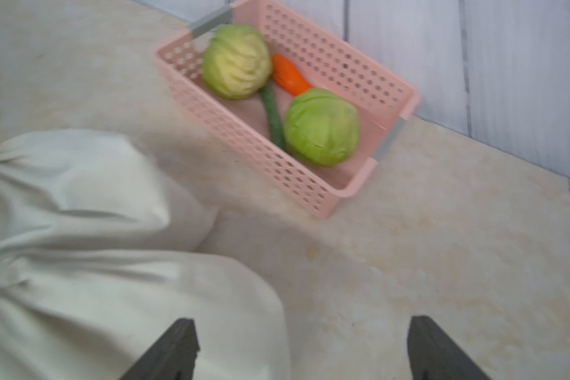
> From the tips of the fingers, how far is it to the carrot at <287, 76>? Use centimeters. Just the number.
36.9
